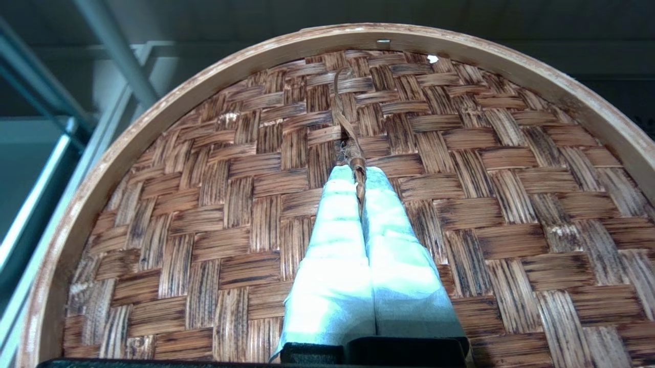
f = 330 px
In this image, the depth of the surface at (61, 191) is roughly 19.5 inches.
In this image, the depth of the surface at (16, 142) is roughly 22.2 inches.
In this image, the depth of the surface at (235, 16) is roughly 25.4 inches.
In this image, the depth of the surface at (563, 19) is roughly 23.8 inches.
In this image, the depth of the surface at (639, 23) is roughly 23.9 inches.
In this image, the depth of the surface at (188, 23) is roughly 26.2 inches.
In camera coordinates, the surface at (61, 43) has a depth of 27.0 inches.
